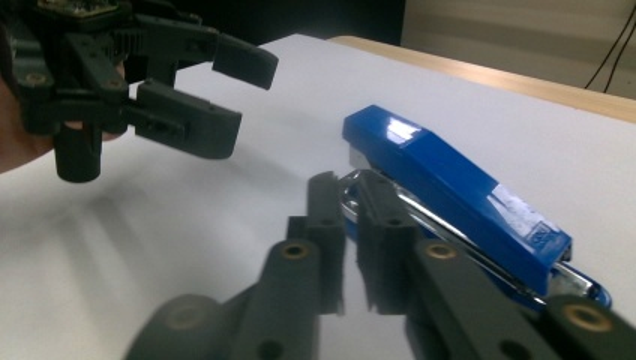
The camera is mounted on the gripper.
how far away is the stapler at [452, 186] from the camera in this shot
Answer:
0.136 m.
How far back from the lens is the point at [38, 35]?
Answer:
0.138 m.
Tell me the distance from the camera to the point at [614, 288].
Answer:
0.144 m.
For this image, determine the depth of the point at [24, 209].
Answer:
0.223 m.
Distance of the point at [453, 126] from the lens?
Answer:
0.262 m.
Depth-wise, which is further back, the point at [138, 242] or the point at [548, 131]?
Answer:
The point at [548, 131].
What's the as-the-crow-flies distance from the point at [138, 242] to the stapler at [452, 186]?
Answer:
0.174 m.
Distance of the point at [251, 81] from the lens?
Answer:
0.218 m.
